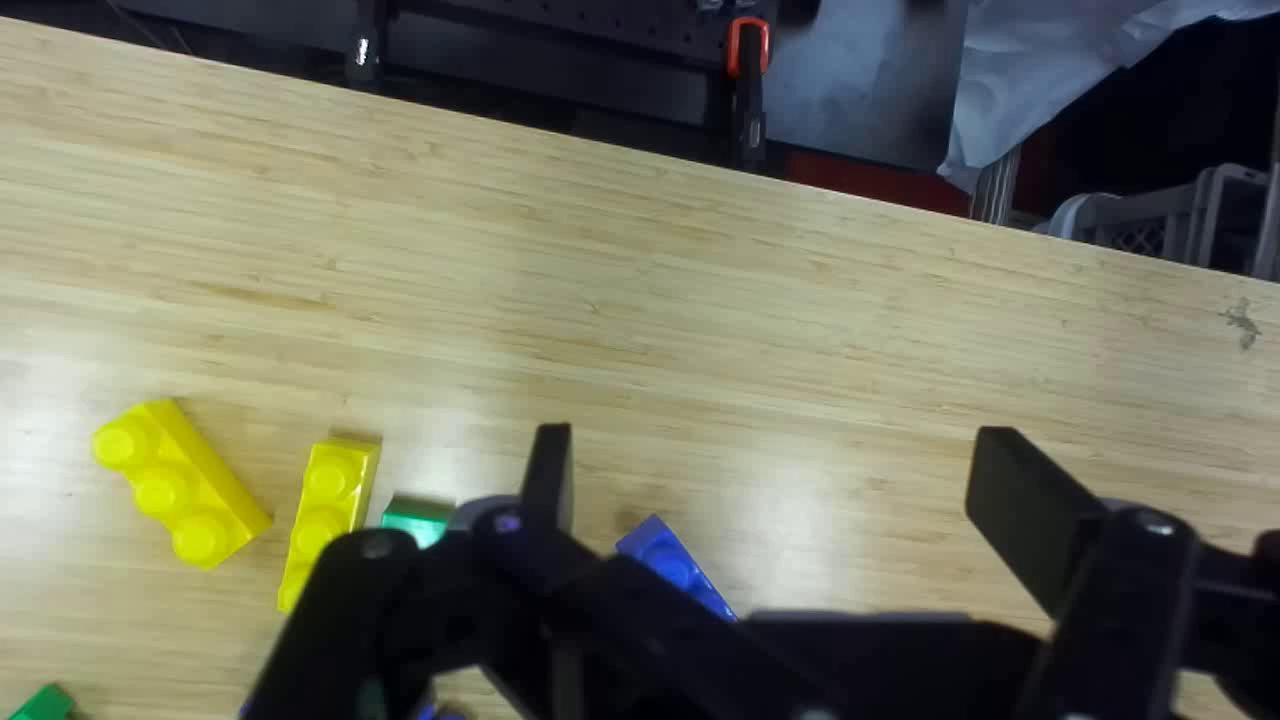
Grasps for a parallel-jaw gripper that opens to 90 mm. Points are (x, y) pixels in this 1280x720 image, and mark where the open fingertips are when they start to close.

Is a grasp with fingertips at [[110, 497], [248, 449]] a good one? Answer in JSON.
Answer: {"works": true}

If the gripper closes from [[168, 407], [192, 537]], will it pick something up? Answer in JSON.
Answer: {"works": false, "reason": "too_narrow"}

